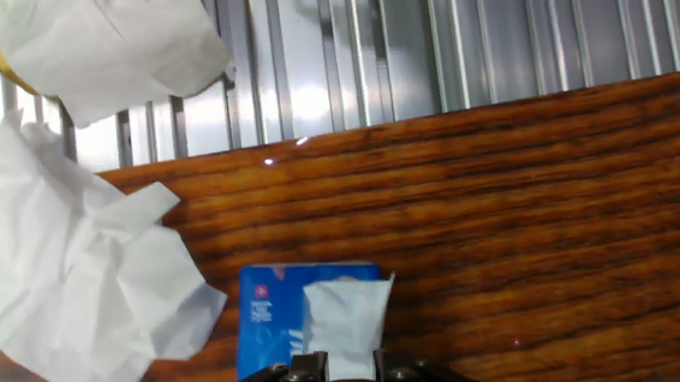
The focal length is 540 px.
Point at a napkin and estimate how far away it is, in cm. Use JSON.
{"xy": [99, 304], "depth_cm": 35.4}
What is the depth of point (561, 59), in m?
0.436
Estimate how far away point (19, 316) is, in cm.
37.9
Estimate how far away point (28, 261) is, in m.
0.374
